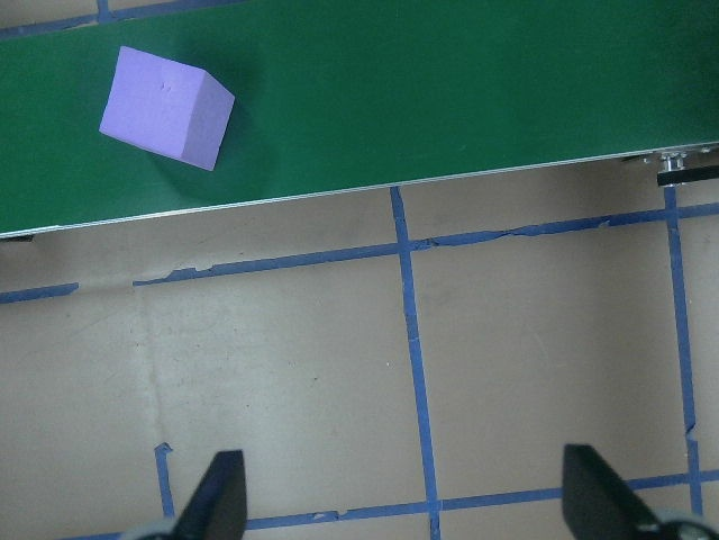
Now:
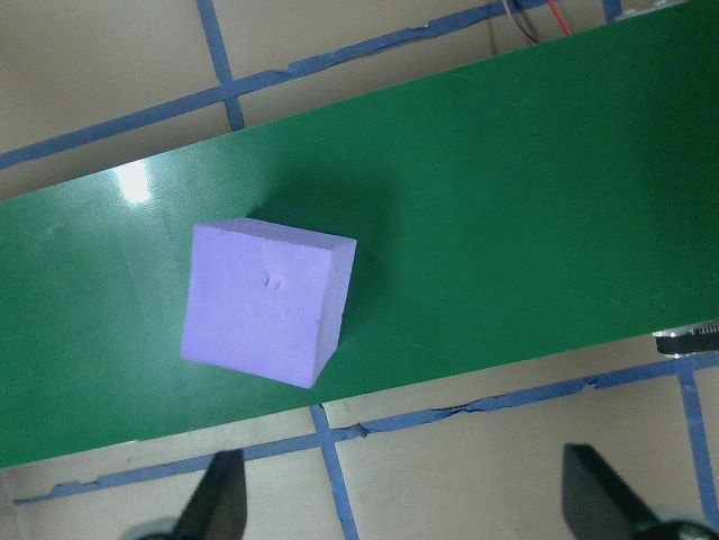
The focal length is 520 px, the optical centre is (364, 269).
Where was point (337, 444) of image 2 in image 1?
[412, 253]
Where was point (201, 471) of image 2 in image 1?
[300, 268]
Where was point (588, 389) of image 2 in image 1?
[603, 225]
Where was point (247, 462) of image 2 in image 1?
[339, 262]
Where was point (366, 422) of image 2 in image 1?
[437, 237]
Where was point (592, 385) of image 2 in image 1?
[606, 222]
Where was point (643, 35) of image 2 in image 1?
out of view
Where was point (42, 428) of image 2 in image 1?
[214, 179]
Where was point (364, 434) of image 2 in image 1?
[434, 247]
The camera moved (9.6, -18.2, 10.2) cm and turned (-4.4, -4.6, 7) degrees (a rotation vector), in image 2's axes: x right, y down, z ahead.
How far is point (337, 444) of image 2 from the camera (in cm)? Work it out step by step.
Match in image 1: (412, 253)
Lens distortion: small
With the camera's turn undone = (412, 253) rotated by (4.4, 4.6, -7) degrees = (450, 204)
Shift in y = 204 - 444 = -240 px
Pixels from centre = 204 - 269 = -65 px
Depth = (focal length * move down - pixels from centre * move ahead) / shift = (520 * (-18.2) - (-65) * 10.2) / (-240) = (-9464 - (-663)) / (-240) = -8801 / (-240) = 36.7 cm
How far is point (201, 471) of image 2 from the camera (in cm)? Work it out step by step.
Match in image 1: (300, 268)
Lens distortion: small
With the camera's turn undone = (300, 268) rotated by (4.4, 4.6, -7) degrees = (340, 233)
Shift in y = 233 - 471 = -238 px
Pixels from centre = 233 - 269 = -36 px
Depth = (focal length * move down - pixels from centre * move ahead) / shift = (520 * (-18.2) - (-36) * 10.2) / (-238) = (-9464 - (-367.2)) / (-238) = -9096.8 / (-238) = 38.2 cm
